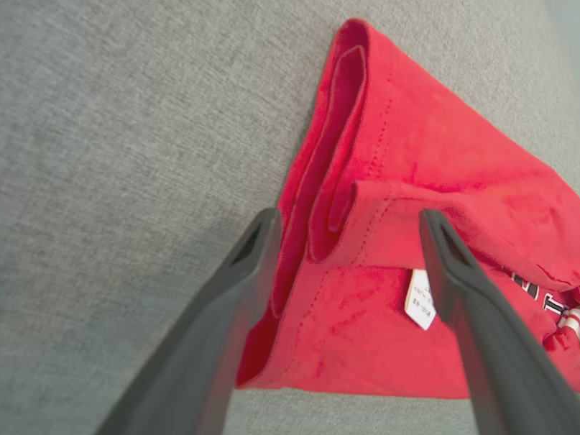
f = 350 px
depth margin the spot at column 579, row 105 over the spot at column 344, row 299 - 8 inches.
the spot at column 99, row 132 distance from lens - 4 inches.
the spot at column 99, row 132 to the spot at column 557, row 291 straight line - 12 inches.
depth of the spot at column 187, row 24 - 4 inches.
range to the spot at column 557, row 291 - 9 inches.
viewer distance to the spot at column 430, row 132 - 5 inches.
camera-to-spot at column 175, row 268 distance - 4 inches.
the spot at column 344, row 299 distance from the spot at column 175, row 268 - 2 inches.
